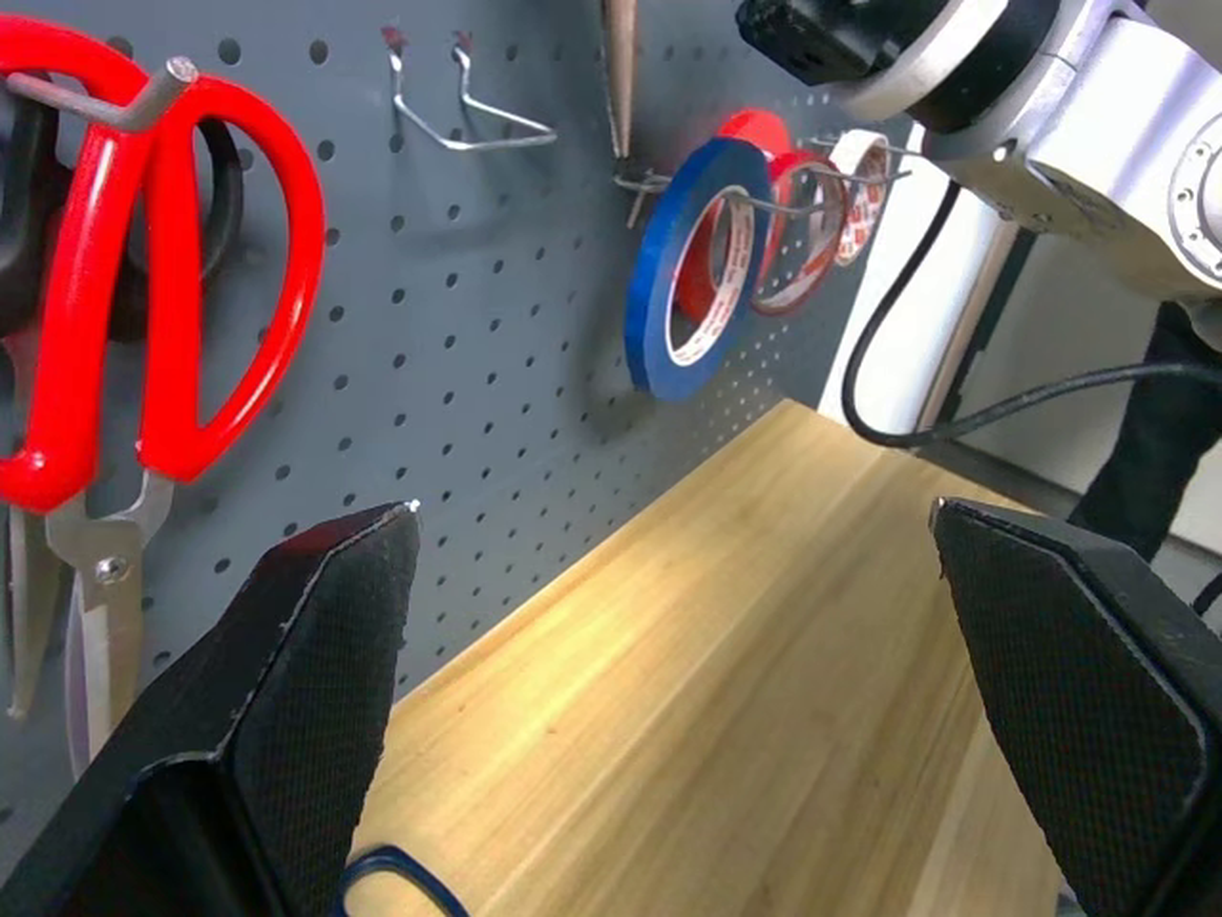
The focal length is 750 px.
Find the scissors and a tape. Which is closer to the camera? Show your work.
Scissors: at (48, 472), depth ≈ 13.0 cm
Tape: at (722, 170), depth ≈ 30.9 cm
Compare the depths: 13.0 < 30.9
Answer: scissors
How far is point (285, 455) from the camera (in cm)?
25.2
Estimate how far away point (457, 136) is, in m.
0.248
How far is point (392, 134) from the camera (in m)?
0.226
